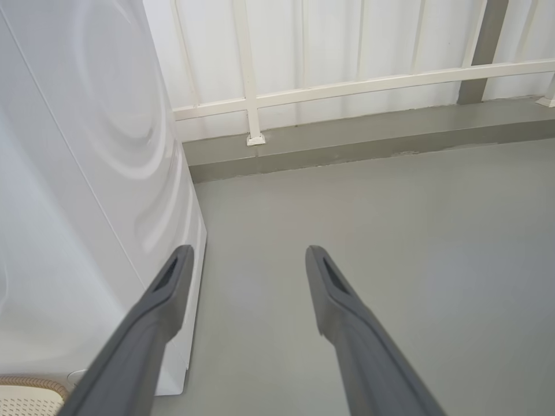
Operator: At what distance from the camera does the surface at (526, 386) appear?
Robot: I'd estimate 43.4 centimetres.
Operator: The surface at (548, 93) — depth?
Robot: 106.5 centimetres or so.
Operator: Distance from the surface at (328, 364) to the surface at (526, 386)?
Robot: Approximately 27.7 centimetres.
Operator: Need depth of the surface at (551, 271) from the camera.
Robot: It's roughly 58.8 centimetres from the lens.
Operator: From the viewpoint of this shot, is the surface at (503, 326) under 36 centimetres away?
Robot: no
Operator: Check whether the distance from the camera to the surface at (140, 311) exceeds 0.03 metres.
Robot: yes
